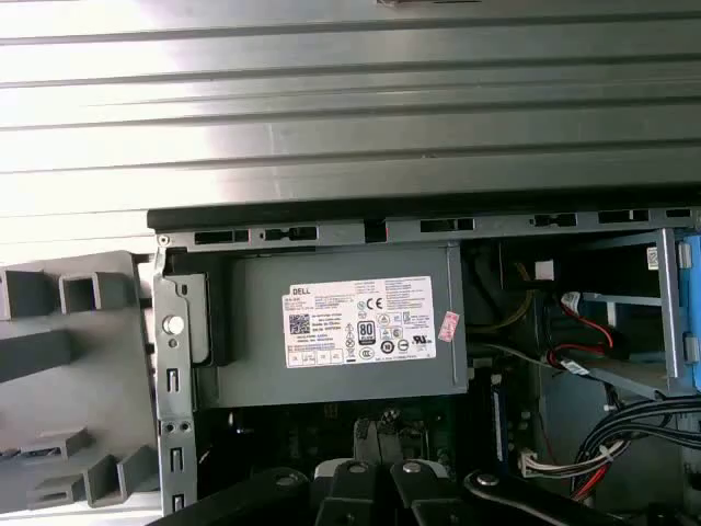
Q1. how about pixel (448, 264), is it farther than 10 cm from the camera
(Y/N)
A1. Y

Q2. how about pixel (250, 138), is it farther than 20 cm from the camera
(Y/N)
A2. Y

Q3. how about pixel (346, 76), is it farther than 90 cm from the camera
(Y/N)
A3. N

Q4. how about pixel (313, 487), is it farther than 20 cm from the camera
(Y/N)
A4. N

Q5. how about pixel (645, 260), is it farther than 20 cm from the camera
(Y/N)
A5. Y

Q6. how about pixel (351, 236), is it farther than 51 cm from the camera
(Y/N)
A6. N

